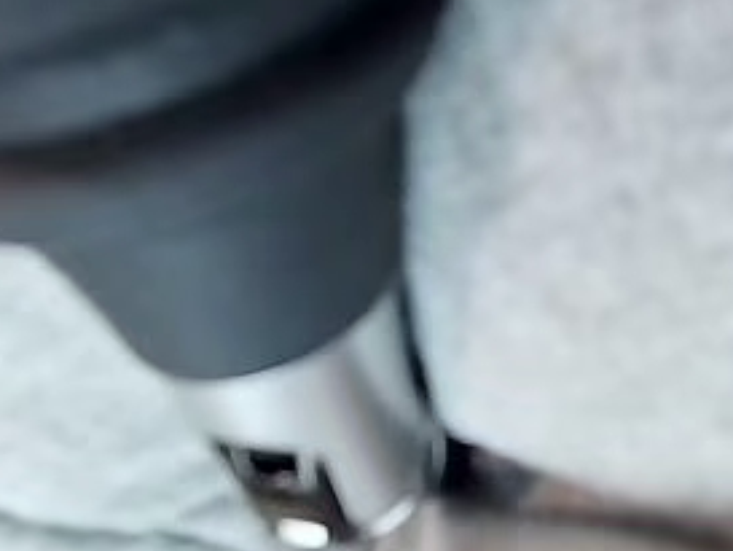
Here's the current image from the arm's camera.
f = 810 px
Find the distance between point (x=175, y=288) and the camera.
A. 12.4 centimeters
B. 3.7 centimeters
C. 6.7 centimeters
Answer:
C
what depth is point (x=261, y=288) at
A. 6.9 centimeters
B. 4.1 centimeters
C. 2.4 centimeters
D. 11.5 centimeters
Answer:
A
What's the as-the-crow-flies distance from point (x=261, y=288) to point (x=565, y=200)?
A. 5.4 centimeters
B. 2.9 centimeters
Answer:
B
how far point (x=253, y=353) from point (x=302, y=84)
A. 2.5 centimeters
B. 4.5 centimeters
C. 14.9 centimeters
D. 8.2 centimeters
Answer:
A
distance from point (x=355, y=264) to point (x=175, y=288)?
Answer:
1.6 centimeters
